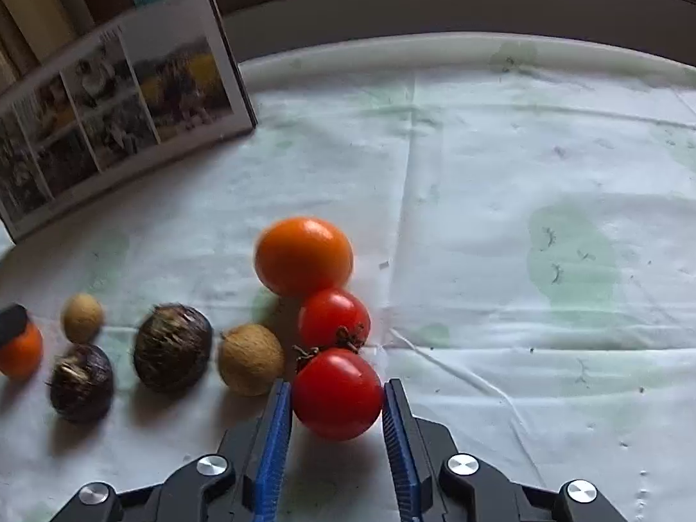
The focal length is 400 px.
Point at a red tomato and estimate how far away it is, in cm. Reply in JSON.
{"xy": [336, 395], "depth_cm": 11.5}
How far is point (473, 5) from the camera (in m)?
0.455
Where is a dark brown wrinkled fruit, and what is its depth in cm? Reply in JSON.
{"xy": [175, 337], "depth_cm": 15.1}
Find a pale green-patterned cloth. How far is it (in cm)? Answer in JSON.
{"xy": [600, 276], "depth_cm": 14.1}
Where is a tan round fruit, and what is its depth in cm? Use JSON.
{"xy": [250, 354], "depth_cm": 13.7}
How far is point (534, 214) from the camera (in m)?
0.170
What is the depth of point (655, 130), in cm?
18.8
